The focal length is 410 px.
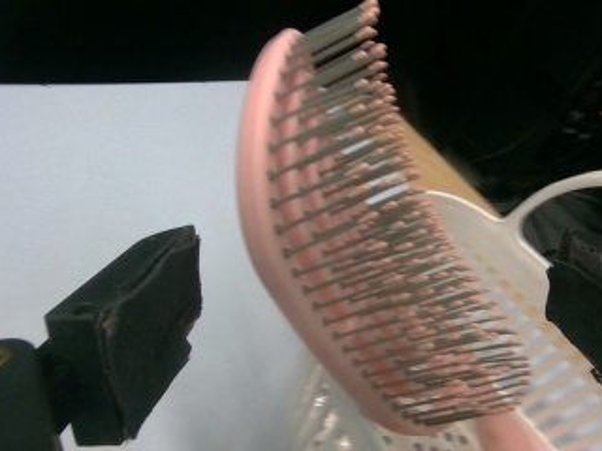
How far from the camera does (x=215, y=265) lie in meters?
0.249

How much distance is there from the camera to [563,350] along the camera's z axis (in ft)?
0.553

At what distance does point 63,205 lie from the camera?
25.4 centimetres

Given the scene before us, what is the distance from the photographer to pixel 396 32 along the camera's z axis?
47.55 inches

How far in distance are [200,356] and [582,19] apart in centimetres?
147.2

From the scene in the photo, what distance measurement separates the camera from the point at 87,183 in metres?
0.271

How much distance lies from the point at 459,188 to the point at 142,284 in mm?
388

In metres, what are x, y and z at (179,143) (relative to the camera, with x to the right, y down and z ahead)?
(-0.091, -0.062, 0.318)

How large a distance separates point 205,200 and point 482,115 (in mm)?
1414

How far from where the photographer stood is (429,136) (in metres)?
1.519

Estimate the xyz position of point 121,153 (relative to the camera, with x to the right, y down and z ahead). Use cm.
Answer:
(-12.5, -5.1, 29.7)

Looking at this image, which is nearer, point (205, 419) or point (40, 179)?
point (205, 419)

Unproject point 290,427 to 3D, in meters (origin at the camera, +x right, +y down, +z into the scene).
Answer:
(-0.004, 0.095, 0.193)

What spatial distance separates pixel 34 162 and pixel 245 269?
0.153 m

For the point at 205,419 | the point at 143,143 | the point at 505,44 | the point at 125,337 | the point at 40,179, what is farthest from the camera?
the point at 505,44

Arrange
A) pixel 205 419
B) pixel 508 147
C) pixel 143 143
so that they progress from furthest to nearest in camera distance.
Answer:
1. pixel 508 147
2. pixel 143 143
3. pixel 205 419

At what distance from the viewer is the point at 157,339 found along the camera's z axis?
0.074 m

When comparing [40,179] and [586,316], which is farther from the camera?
[40,179]

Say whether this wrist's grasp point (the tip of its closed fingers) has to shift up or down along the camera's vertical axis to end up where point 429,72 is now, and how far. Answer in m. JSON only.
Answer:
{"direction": "up", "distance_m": 0.521}

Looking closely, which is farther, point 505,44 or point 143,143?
point 505,44

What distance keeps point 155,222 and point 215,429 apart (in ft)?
0.427

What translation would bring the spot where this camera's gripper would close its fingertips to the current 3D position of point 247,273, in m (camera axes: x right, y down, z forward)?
(-0.049, 0.023, 0.140)

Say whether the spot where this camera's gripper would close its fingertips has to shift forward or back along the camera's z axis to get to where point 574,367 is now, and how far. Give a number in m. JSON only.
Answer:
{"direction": "forward", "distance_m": 0.057}

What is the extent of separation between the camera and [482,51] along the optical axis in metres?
1.312

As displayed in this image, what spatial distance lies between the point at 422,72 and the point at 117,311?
1440 mm

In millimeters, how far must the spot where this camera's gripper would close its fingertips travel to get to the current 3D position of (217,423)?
128

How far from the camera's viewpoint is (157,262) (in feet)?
0.251
